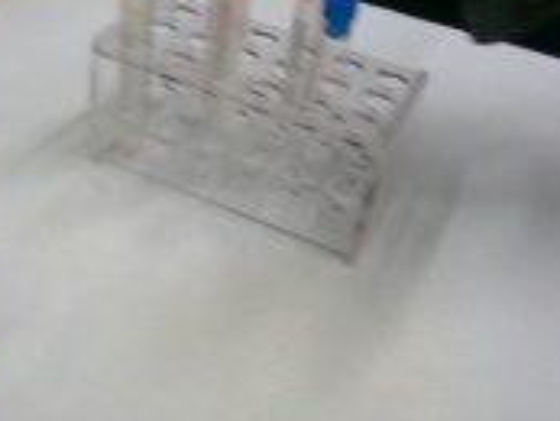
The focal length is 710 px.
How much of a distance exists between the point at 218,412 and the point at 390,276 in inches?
4.50

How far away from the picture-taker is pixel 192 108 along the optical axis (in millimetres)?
349

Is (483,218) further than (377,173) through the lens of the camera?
Yes

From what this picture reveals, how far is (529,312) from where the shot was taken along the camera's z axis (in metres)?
0.34

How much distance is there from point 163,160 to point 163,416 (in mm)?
149

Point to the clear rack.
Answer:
[257, 150]

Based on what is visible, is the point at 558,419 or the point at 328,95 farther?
the point at 328,95

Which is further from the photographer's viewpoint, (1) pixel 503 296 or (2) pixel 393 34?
(2) pixel 393 34

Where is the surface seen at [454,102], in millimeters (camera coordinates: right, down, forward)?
(119, -75, 488)

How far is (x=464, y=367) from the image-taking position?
0.31m

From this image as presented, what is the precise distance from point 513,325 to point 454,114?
0.595 ft

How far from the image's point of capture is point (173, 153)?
1.218ft

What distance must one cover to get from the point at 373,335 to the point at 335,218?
0.06 meters

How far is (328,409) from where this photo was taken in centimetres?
28.5

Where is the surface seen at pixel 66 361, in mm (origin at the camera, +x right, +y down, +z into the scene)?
(-86, 60, 282)

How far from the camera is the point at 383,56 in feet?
1.72

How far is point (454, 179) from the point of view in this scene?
41.9cm

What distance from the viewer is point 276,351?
0.30 m
